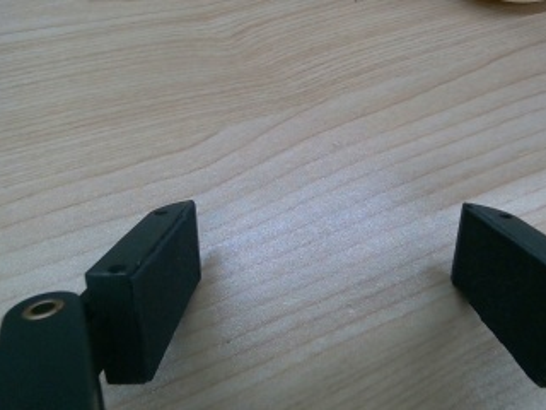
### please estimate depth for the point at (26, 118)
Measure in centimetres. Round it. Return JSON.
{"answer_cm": 14}

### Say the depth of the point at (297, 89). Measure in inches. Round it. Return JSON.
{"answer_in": 6}

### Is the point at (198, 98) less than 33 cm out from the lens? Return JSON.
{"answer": true}

